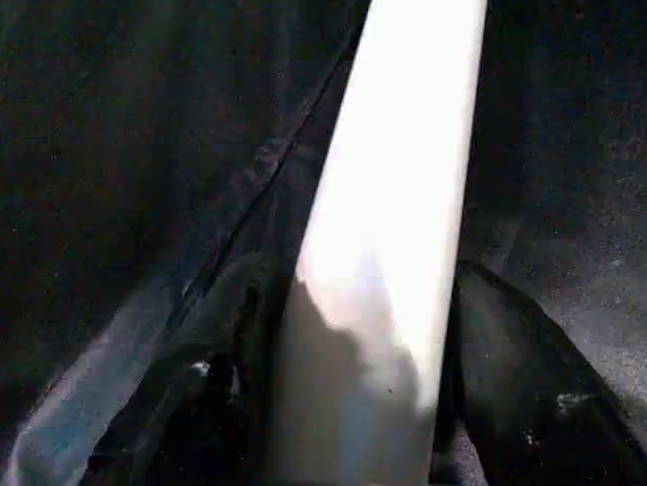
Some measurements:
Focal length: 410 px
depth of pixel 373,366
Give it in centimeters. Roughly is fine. 8cm.
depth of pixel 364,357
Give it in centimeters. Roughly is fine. 8cm.
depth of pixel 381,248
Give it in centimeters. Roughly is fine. 9cm.
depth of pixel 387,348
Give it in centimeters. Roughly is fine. 8cm.
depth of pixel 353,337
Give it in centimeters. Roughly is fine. 8cm.
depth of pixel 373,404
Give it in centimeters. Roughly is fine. 7cm.
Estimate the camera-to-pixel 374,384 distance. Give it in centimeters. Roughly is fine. 7cm.
